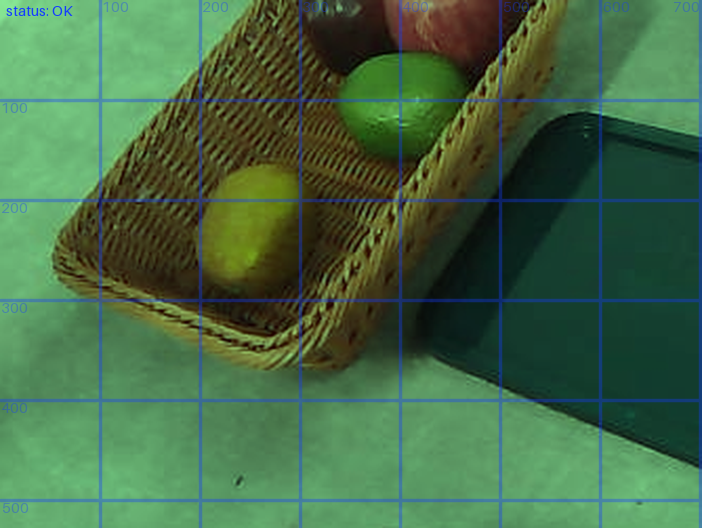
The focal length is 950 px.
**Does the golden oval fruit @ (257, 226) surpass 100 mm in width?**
Nope.

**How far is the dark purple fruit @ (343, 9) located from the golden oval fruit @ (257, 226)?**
Approximately 141 mm.

